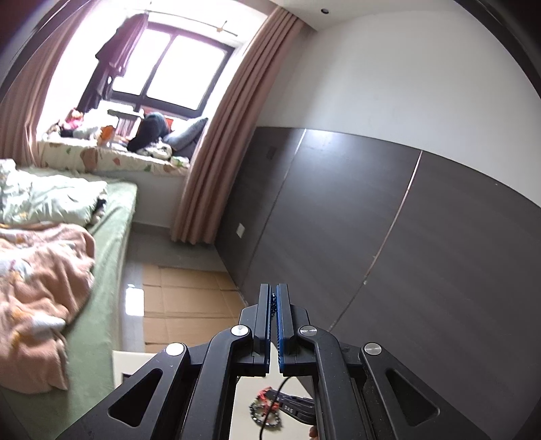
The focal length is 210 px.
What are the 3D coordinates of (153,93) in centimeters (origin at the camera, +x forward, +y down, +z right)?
(172.6, -166.7, -139.4)

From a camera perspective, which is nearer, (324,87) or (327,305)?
(327,305)

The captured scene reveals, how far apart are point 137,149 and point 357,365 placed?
1.972 metres

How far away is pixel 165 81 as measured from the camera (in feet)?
5.654

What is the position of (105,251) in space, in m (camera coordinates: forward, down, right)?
(0.569, 0.059, -0.597)

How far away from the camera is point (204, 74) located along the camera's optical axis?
6.298ft

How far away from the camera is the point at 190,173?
1.443 meters

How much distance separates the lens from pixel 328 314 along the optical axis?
2.672ft

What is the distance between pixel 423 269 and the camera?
0.537 meters

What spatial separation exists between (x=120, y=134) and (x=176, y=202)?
1150 mm

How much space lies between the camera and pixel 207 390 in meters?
0.046

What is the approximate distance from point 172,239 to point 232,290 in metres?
0.670

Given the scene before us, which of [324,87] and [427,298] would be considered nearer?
[427,298]

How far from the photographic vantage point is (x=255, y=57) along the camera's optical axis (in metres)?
1.207

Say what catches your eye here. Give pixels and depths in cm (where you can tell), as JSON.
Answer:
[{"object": "dark beaded chain", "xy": [275, 302]}, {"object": "dark wall panel", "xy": [393, 237], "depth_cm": 64.8}]

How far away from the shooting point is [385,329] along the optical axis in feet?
1.975

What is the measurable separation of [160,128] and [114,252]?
1.554 meters

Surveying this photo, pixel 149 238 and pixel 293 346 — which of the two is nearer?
pixel 293 346
